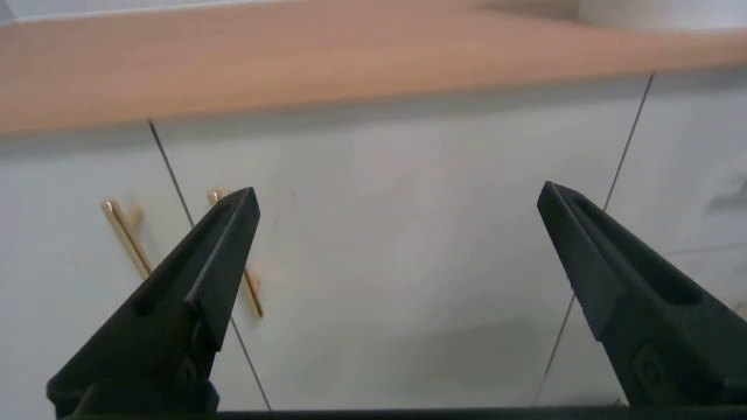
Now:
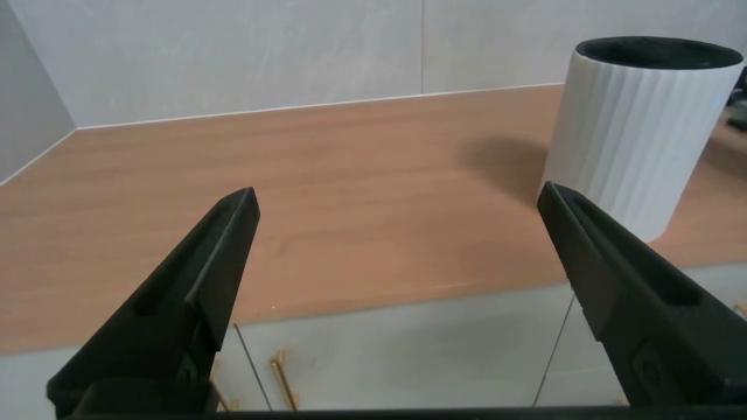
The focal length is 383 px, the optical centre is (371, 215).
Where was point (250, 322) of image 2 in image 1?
[174, 106]
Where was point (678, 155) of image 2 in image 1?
out of view
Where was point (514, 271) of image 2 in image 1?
[553, 52]
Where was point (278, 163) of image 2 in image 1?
[246, 22]
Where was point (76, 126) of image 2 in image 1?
[15, 16]
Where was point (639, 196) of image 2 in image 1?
out of view
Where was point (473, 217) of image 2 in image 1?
[490, 30]
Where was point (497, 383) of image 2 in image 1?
[523, 271]
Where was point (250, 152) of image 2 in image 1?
[215, 20]
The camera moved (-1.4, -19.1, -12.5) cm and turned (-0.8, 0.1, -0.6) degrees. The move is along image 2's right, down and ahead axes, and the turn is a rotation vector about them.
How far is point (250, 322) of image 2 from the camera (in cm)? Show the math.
Same point in image 1: (174, 106)
Lens distortion: small
Corrected for the turn = (174, 106) rotated by (0.8, -0.1, 0.6) degrees = (174, 98)
Disparity in y = 98 - 322 = -224 px
Pixels from centre = 98 - 215 = -117 px
Depth = (focal length × move down - pixels from centre × move ahead) / disparity = (383 × (-19.1) - (-117) × (-12.5)) / (-224) = (-7315.3 - 1462.5) / (-224) = -8777.8 / (-224) = 39.2 cm
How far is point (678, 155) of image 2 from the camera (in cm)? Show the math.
Same point in image 1: out of view, so can't triangulate
Depth by eye ≈ 38.0 cm
